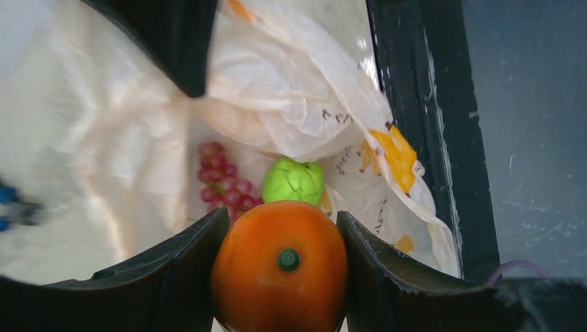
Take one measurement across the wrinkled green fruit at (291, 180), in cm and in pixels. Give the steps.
True span ≈ 6.3 cm
Edges: (265, 179), (323, 183)
Span in the image = sqrt((323 - 265)^2 + (183 - 179)^2) = 58 px
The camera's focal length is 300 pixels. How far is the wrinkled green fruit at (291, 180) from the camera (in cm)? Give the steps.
Distance from the camera = focal length * true span / span in the image = 300 * 6.3 / 58 = 32.6 cm
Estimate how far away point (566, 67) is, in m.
0.37
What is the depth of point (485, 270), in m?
0.37
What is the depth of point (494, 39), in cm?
36.8
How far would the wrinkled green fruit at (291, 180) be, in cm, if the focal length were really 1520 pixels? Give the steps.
Distance from the camera = focal length * true span / span in the image = 1520 * 6.3 / 58 = 165.1 cm
